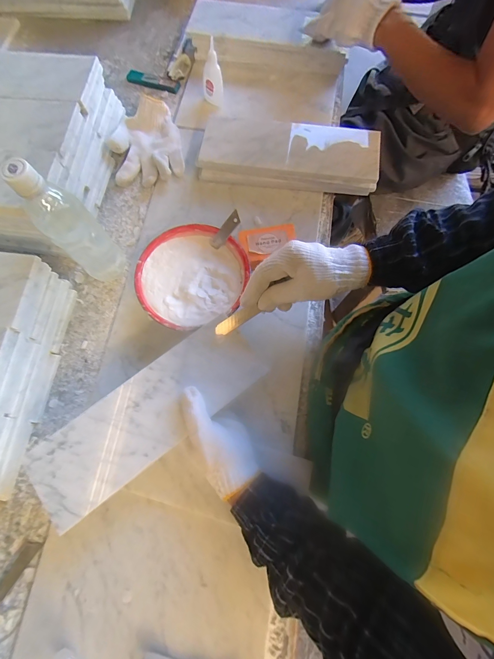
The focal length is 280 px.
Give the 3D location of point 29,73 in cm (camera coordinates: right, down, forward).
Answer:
(-35.5, -41.8, 46.2)

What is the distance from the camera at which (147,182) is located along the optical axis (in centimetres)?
50.7

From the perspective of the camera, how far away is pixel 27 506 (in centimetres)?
39.1

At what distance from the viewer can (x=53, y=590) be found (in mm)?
360

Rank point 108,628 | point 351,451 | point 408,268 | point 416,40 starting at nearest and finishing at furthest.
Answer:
point 351,451 < point 408,268 < point 108,628 < point 416,40

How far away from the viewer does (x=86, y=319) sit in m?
0.46

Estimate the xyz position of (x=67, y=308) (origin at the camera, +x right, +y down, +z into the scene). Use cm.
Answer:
(-28.2, -3.3, 44.5)

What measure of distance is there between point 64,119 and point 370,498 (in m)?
0.63

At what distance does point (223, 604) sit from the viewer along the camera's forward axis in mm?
356

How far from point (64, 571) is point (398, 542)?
1.397 feet

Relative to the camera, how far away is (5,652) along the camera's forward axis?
35.0cm

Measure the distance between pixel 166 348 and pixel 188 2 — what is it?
0.78 metres

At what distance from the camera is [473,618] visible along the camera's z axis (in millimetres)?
122

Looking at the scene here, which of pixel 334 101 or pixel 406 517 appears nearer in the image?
pixel 406 517

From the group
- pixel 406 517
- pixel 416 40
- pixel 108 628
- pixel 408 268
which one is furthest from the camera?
pixel 416 40

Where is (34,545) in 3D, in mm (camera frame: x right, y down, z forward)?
(-283, 288, 377)

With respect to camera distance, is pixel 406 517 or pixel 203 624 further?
pixel 203 624

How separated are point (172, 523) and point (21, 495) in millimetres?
217

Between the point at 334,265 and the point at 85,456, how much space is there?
367mm

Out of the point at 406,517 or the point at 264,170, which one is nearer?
the point at 406,517

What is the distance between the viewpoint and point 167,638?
346mm

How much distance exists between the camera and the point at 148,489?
381 mm

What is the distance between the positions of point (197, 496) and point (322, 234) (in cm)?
45.4
